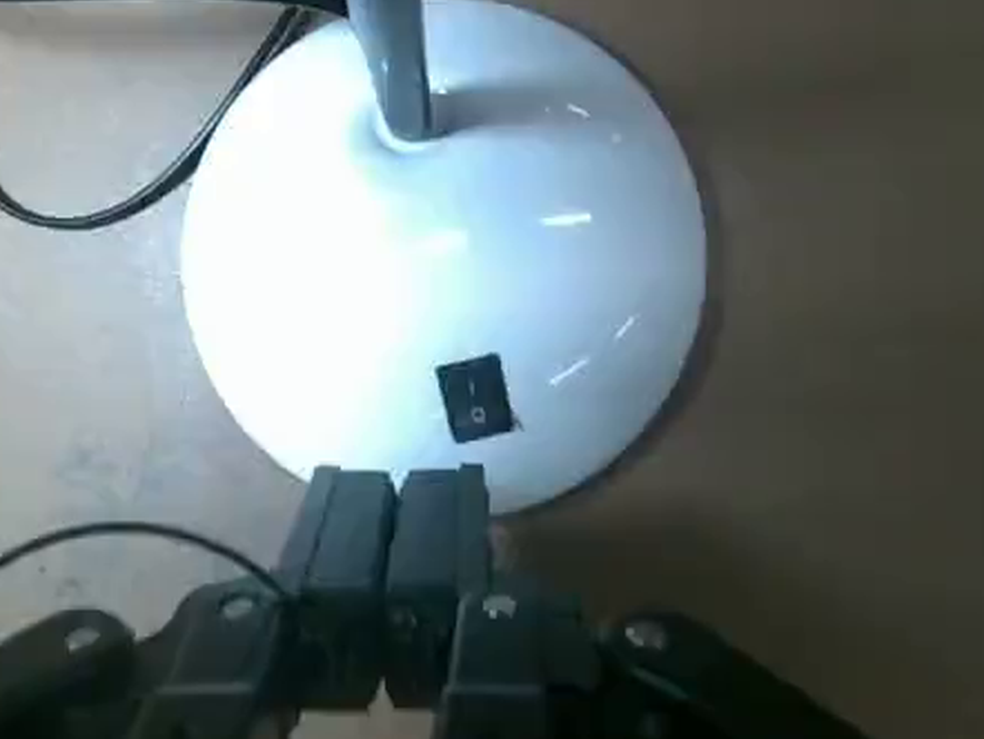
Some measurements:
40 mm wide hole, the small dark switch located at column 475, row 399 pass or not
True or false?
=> True.
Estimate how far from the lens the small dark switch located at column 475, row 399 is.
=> In camera coordinates, the small dark switch located at column 475, row 399 has a depth of 211 mm.
